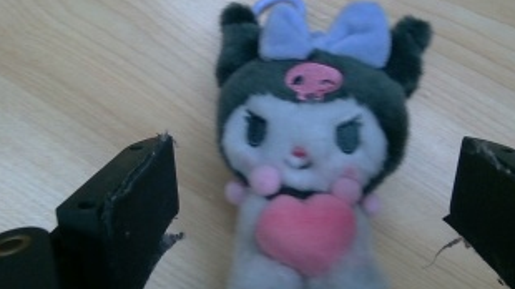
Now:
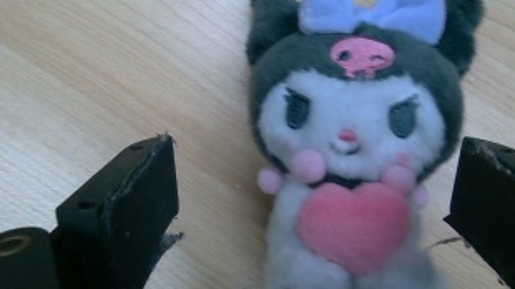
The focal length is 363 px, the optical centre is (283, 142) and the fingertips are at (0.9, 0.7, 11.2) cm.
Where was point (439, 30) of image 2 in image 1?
[385, 55]
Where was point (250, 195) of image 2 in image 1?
[221, 205]
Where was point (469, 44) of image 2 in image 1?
[416, 65]
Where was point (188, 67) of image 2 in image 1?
[164, 88]
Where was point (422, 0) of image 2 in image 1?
[369, 29]
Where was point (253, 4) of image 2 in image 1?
[223, 29]
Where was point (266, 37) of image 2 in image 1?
[232, 62]
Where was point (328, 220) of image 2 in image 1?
[281, 228]
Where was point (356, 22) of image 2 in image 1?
[310, 49]
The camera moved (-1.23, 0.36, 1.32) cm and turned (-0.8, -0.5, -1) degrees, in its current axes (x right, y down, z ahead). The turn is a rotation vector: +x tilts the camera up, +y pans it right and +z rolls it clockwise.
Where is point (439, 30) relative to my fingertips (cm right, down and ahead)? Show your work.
Same point in image 1: (385, 55)
Lens distortion: small
With the camera's turn undone = (385, 55) rotated by (0.8, 0.5, 1) degrees = (390, 51)
Disparity in x = 390 - 439 = -49 px
Pixels from centre = 390 - 283 = 107 px
Depth = (focal length × move right - pixels from centre × move ahead) / disparity = (363 × (-1.23) - 107 × 1.32) / (-49) = (-446.49 - 141.24) / (-49) = -587.73 / (-49) = 12.0 cm
Right of the camera = (x - centre x) × depth / focal length = (439 - 283) × 12.0 / 363 = 5.2 cm
Down from the camera = (y - centre y) × depth / focal length = (30 - 142) × 12.0 / 363 = -3.7 cm
From the fingertips = (right, down, depth) - fingertips = (5.2, -3.7, 12.0) - (0.9, 0.7, 11.2) = (4.3, -4.4, 0.8) cm
Between the fingers? no
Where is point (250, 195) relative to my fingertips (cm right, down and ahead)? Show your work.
Same point in image 1: (221, 205)
Lens distortion: small
With the camera's turn undone = (221, 205) rotated by (0.8, 0.5, 1) degrees = (223, 199)
Disparity in x = 223 - 250 = -27 px
Pixels from centre = 223 - 283 = -60 px
Depth = (focal length × move right - pixels from centre × move ahead) / disparity = (363 × (-1.23) - (-60) × 1.32) / (-27) = (-446.49 - (-79.2)) / (-27) = -367.29 / (-27) = 13.6 cm
Right of the camera = (x - centre x) × depth / focal length = (250 - 283) × 13.6 / 363 = -1.2 cm
Down from the camera = (y - centre y) × depth / focal length = (195 - 142) × 13.6 / 363 = 2.0 cm
From the fingertips = (right, down, depth) - fingertips = (-1.2, 2.0, 13.6) - (0.9, 0.7, 11.2) = (-2.1, 1.3, 2.4) cm
Between the fingers? no
